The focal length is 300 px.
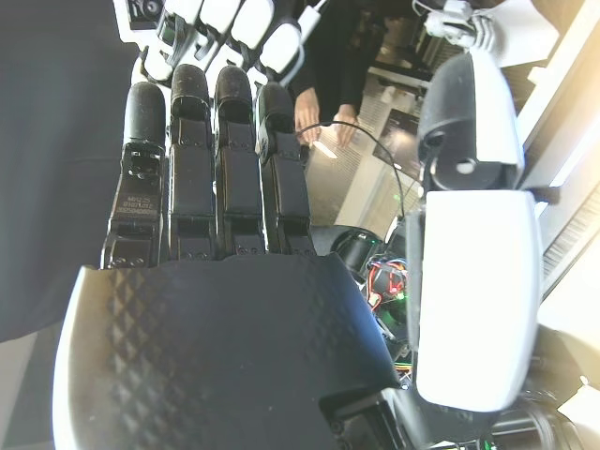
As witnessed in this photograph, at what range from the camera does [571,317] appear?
1.133 ft

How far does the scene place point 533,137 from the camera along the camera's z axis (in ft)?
1.254

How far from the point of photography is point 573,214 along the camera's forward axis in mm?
342

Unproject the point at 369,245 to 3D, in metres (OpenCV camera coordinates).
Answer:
(0.120, 0.005, 0.534)

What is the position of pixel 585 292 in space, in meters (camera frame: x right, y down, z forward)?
(0.334, 0.059, 0.334)

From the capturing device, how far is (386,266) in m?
0.342

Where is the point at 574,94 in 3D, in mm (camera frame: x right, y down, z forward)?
(333, -182, 343)

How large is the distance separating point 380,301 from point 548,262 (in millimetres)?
220

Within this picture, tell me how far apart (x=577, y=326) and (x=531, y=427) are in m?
0.134

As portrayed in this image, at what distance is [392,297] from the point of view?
1.270 ft

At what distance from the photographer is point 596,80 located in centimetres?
32.3

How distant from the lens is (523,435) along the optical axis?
308 millimetres

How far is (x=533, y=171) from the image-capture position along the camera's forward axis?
0.379 metres

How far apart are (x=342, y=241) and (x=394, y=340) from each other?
0.741ft

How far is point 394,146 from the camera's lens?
250.4 cm
